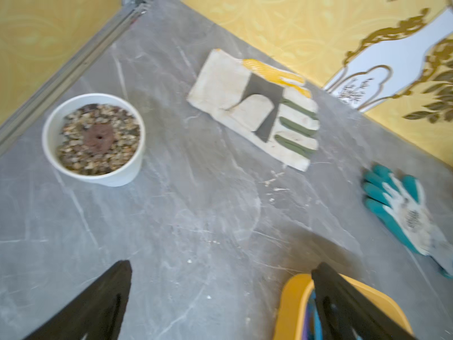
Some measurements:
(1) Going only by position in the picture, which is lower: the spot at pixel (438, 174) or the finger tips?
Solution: the finger tips
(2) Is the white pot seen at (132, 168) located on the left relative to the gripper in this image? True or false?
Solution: true
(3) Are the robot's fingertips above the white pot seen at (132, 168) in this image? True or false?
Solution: false
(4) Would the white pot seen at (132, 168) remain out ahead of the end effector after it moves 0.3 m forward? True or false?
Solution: false
